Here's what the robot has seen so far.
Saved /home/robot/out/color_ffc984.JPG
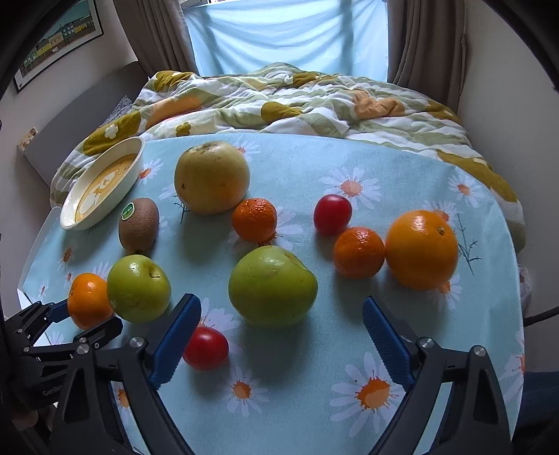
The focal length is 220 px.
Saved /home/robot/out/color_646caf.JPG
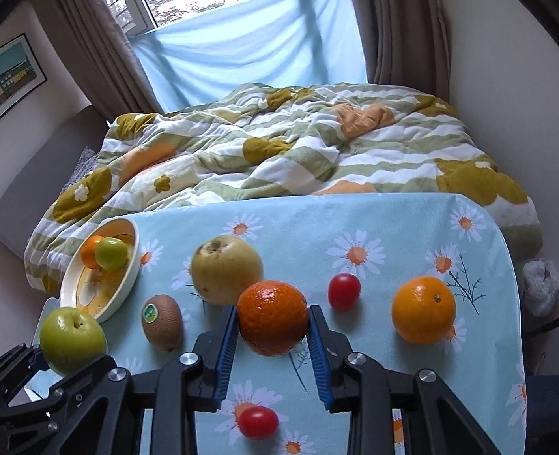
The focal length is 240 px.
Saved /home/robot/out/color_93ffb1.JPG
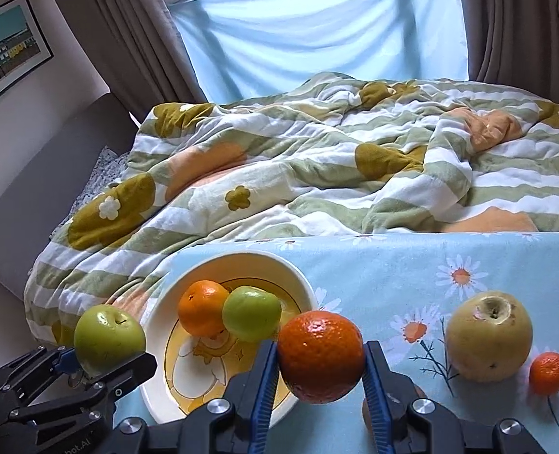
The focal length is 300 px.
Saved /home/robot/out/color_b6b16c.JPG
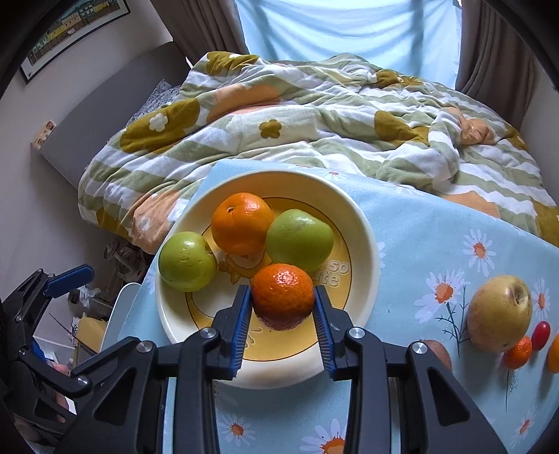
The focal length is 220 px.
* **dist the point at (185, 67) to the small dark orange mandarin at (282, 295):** 1603 mm
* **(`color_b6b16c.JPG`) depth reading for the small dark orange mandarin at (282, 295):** 101 mm
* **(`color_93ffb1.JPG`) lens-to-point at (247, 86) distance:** 1431 mm
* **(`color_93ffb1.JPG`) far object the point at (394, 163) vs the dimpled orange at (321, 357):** the point at (394, 163)
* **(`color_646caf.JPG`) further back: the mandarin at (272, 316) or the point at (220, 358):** the mandarin at (272, 316)
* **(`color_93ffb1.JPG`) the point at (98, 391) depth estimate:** 121 mm
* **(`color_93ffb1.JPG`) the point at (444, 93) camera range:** 851 mm
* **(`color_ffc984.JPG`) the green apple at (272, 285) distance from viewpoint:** 111 mm
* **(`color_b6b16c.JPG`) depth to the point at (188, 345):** 68 mm
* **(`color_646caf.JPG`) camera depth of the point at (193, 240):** 316 mm
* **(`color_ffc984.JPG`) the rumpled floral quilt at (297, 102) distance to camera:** 708 mm
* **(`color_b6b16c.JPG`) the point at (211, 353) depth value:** 71 mm
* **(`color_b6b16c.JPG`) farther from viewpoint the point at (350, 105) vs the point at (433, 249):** the point at (350, 105)
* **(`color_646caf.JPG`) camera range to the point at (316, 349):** 91 mm
